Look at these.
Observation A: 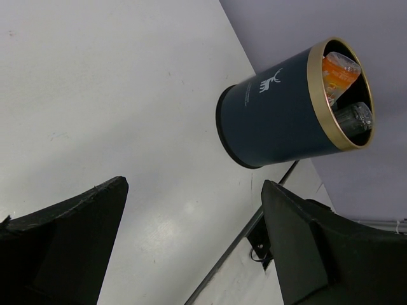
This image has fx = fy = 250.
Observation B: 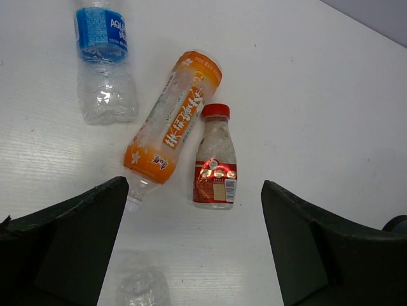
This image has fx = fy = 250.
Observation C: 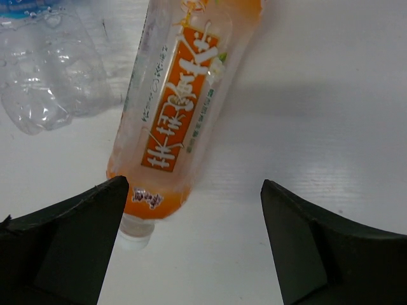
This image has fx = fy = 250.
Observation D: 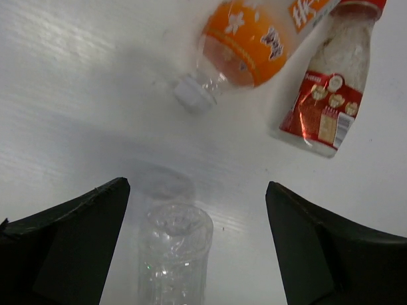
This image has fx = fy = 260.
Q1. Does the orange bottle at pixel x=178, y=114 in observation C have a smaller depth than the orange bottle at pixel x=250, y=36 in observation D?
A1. yes

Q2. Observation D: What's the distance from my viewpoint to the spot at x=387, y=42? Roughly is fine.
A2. 27 centimetres

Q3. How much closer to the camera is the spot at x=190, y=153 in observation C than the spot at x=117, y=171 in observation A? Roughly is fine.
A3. 28 centimetres

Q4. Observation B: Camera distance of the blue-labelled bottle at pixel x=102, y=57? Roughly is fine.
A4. 29 centimetres

